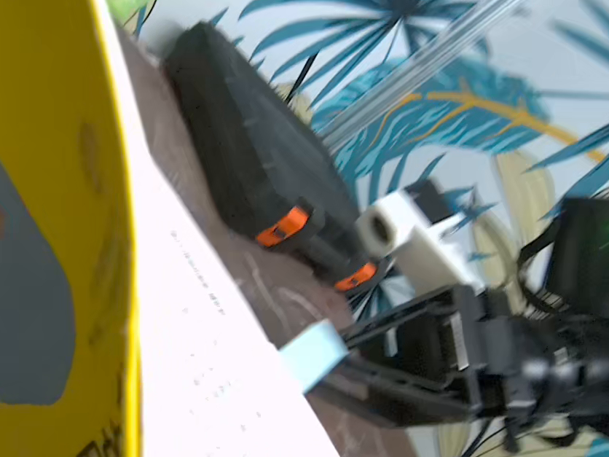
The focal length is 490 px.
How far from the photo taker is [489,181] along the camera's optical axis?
88.2 cm

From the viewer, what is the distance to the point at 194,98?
61.2cm

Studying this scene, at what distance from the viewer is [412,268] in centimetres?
36.6

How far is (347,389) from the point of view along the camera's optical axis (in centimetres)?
33.3

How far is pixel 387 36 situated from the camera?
0.913 m

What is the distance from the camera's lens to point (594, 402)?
33.5 cm

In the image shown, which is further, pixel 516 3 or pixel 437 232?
pixel 516 3

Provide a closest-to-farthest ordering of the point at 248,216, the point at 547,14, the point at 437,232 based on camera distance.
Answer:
the point at 437,232, the point at 248,216, the point at 547,14

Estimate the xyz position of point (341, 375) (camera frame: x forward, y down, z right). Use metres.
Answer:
(0.285, 0.078, 0.019)

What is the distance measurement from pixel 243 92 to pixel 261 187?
0.409 feet

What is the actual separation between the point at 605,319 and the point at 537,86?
0.626 metres

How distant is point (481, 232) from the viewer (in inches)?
33.92

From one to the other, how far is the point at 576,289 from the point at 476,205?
1.796 ft

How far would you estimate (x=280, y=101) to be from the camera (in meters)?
0.789

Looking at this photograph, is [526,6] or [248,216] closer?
[248,216]

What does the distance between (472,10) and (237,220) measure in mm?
611

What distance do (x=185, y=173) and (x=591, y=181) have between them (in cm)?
58.1

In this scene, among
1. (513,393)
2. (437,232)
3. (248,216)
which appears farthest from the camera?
(248,216)

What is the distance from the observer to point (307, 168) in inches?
26.92

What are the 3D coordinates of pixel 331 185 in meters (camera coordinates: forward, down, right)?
(0.777, -0.055, 0.029)

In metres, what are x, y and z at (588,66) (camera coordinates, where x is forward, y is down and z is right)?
(0.881, -0.203, 0.376)

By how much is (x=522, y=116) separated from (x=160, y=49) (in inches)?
21.77

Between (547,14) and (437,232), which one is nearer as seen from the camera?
(437,232)
